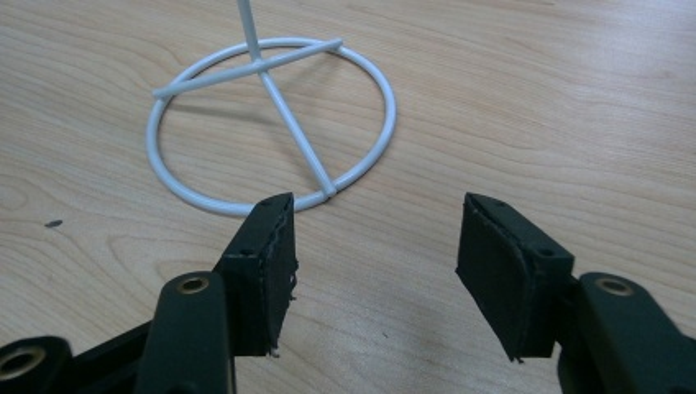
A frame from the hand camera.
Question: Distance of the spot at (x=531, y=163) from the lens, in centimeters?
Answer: 17.6 cm

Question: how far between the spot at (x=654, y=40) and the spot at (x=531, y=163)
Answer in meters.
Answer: 0.148 m

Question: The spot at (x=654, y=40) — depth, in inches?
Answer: 9.1 in

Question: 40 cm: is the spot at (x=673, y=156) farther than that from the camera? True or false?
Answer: false

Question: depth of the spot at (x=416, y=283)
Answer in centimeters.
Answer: 14.4 cm

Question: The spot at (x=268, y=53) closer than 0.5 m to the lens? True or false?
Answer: true

